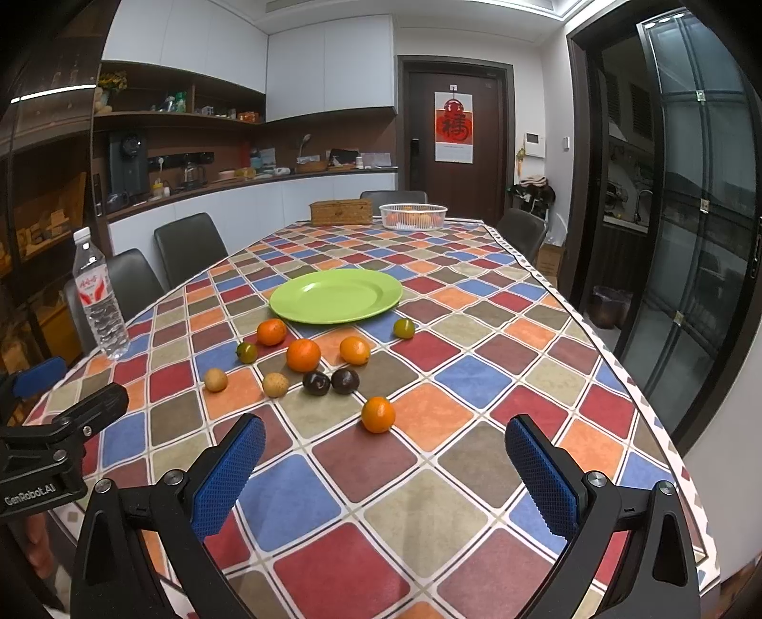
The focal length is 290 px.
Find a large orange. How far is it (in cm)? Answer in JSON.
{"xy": [353, 349], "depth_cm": 32.4}
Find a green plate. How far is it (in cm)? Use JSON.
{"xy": [337, 295], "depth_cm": 49.6}
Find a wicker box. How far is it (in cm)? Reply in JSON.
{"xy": [329, 211], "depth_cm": 110.8}
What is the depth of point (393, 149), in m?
2.04
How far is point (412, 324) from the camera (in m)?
0.38
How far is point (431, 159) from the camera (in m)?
2.22
